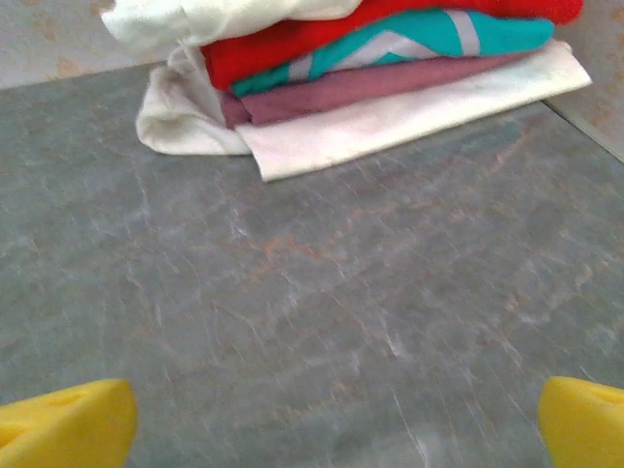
Are my finger tips less than 490 mm off from the cloth at pixel 412,35? Reply YES or NO.
Answer:
YES
